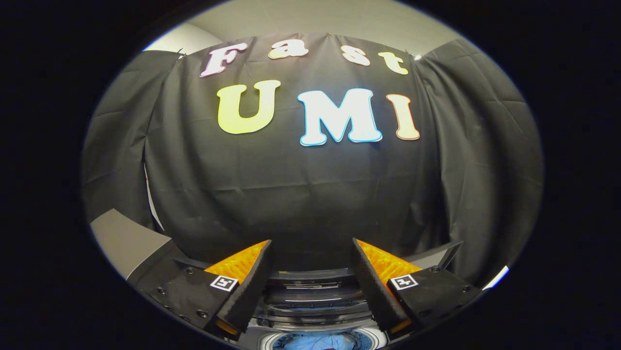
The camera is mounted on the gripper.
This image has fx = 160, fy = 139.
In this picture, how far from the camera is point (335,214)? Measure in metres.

That's 0.709 metres.

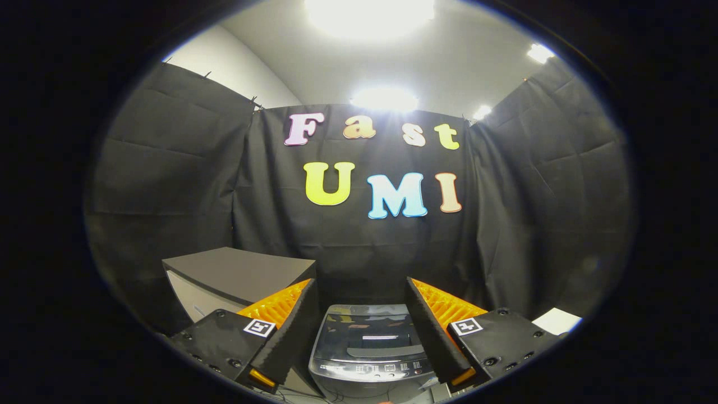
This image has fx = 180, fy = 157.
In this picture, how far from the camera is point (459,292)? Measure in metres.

That's 1.039 metres.

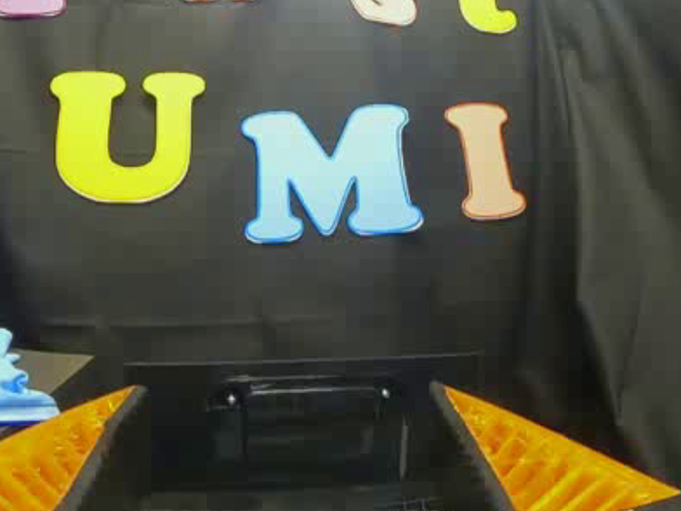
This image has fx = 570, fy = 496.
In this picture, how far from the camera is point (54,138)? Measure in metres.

That's 1.075 metres.

